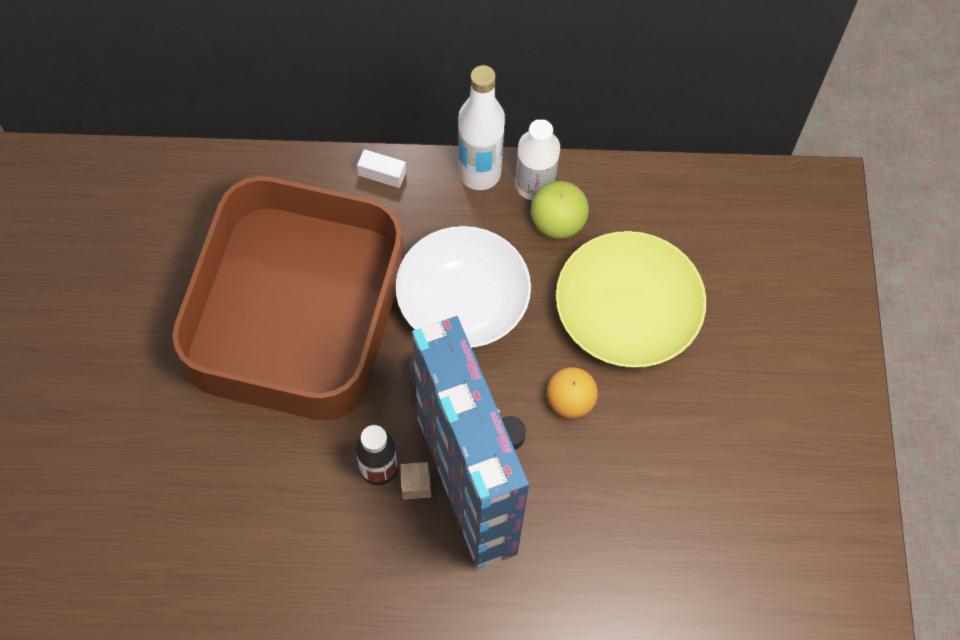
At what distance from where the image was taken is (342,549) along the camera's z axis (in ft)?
5.51

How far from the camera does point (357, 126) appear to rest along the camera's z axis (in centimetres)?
235.7

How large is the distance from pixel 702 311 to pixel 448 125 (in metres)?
0.75

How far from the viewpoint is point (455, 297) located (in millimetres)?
1820

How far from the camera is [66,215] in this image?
6.119 ft

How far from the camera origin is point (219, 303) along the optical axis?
1.81 metres

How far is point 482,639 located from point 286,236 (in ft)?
1.98

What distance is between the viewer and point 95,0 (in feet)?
6.75

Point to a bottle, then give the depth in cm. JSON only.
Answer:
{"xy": [536, 159], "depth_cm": 179.6}

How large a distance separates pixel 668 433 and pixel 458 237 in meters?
0.38

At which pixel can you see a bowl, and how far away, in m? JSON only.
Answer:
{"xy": [464, 283], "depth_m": 1.829}

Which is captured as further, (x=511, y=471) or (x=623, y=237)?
(x=623, y=237)

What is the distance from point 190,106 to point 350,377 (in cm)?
76.6

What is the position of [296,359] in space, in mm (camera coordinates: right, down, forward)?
(-239, 51, 1780)

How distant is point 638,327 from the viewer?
1.81m

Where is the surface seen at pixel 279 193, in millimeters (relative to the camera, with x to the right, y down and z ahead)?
(-268, -169, 1828)

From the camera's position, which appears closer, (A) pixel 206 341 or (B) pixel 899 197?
(A) pixel 206 341

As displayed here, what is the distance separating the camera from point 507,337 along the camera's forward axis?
180.2 cm

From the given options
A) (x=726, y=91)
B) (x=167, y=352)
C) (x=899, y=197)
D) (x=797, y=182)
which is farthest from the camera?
(x=899, y=197)
